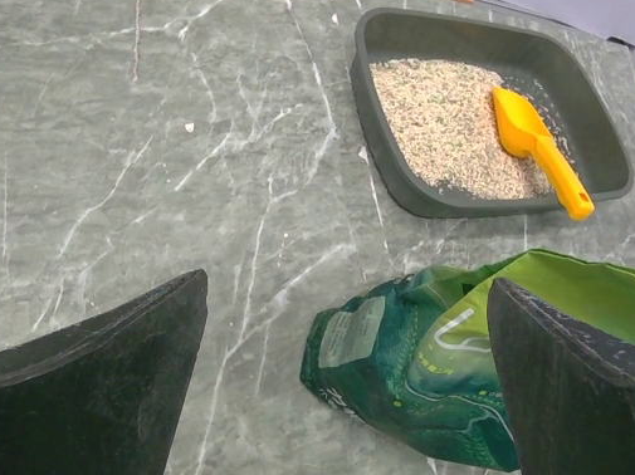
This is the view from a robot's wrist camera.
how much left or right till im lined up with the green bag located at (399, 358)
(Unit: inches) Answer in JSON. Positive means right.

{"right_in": 1.0}

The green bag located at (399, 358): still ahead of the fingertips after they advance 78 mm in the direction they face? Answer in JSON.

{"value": false}

